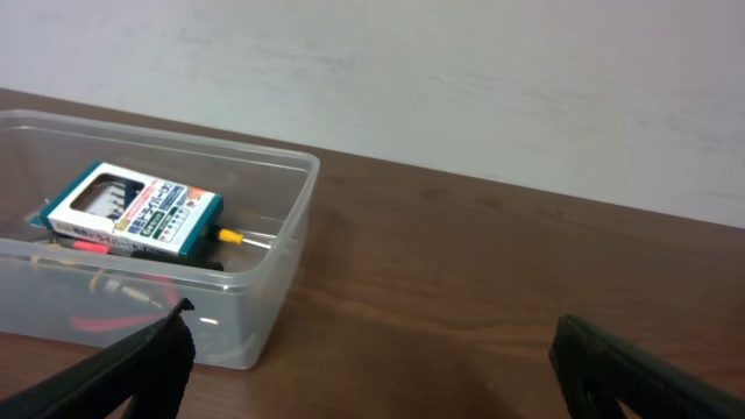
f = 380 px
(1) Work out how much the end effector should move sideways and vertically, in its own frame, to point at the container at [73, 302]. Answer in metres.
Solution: Left 0.193 m / down 0.086 m.
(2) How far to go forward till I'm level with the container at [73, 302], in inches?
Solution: 4.8 in.
